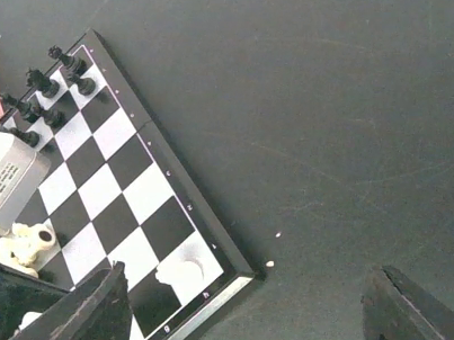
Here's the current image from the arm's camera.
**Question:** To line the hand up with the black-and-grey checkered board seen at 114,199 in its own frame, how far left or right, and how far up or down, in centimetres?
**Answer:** The gripper should go 9.0 centimetres left and 10.3 centimetres down.

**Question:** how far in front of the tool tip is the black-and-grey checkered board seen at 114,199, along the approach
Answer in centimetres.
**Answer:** Around 18.9 centimetres forward.

